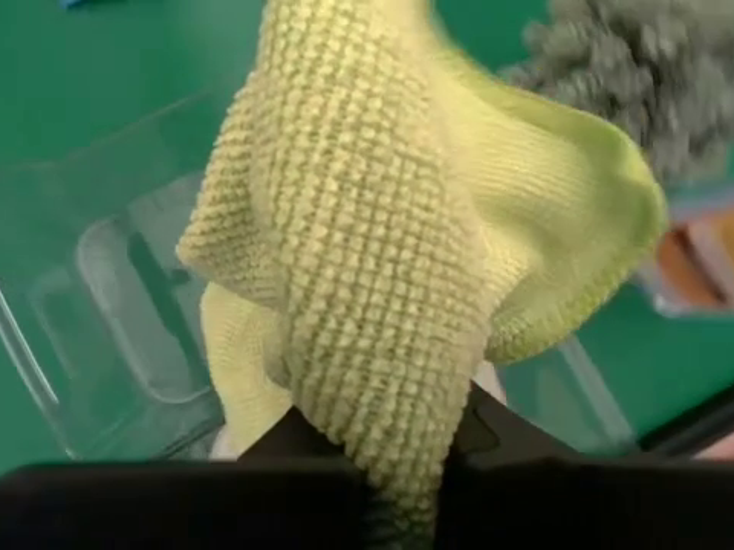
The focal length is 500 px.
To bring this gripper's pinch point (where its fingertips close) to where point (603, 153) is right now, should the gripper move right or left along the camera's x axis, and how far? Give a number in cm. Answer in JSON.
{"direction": "right", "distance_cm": 4.6}

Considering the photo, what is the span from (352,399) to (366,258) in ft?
0.067

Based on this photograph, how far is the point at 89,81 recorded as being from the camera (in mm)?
354

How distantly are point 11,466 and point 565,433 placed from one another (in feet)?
1.284

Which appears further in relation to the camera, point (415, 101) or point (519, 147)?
point (519, 147)

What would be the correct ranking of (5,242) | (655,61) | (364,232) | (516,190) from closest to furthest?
(364,232) → (516,190) → (655,61) → (5,242)

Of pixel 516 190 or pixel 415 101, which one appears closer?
pixel 415 101

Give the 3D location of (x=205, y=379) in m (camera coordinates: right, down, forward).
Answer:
(-0.114, 0.074, 0.342)

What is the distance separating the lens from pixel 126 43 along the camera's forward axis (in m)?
0.359

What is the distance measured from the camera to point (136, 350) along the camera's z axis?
0.339m

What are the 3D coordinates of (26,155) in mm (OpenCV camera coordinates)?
(-247, -87, 343)

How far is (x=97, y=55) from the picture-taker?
14.02 inches

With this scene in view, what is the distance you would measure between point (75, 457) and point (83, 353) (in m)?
0.071

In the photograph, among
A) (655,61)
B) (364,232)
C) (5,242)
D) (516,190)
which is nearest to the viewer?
(364,232)

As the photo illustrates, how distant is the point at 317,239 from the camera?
0.232ft

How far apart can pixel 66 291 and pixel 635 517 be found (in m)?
0.380

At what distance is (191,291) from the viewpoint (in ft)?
1.139

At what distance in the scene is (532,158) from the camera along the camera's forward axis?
0.106m

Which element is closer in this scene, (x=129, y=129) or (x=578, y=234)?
(x=578, y=234)

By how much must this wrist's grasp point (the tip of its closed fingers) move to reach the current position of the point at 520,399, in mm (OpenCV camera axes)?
(108, 72, 259)

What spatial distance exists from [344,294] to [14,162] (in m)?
0.380

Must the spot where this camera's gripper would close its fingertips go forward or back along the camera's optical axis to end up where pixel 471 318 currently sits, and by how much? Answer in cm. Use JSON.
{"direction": "back", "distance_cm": 3.2}

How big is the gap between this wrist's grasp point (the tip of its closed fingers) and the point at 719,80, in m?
0.254

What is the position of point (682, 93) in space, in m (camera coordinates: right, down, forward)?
(0.162, -0.093, 0.264)

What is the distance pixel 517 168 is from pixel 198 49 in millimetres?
339

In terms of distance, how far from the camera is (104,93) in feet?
1.162

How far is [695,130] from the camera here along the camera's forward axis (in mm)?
264
